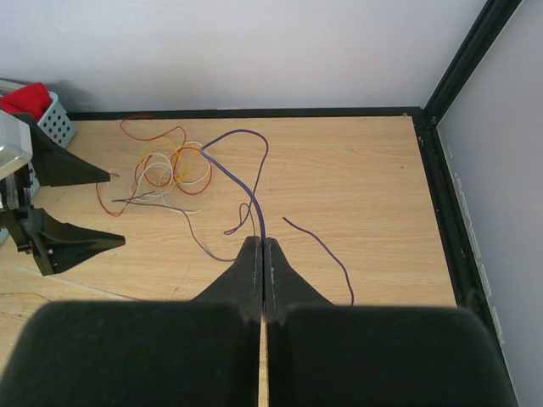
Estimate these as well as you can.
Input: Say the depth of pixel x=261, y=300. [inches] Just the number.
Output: 3.2
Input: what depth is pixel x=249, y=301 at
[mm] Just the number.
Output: 77
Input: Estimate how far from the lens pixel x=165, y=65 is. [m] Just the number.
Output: 0.588
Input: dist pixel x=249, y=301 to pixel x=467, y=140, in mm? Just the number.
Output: 623
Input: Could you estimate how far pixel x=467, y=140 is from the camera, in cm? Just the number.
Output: 56.5
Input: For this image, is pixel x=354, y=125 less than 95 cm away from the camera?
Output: Yes
